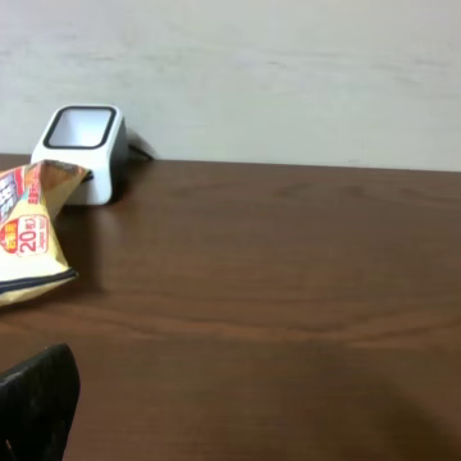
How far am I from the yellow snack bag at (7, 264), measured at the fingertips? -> Roughly 292 mm
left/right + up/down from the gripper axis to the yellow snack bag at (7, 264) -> Left 205 mm and down 79 mm
